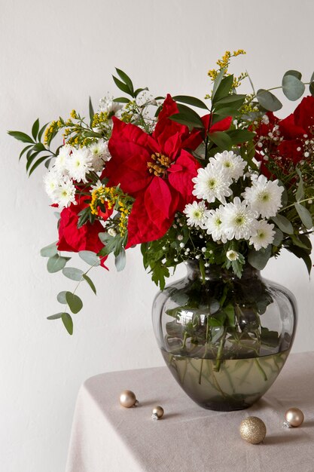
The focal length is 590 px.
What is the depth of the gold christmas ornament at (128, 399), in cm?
95.9
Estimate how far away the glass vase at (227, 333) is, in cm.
86.0
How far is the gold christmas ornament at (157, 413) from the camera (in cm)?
91.1
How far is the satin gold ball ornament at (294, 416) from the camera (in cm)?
86.1
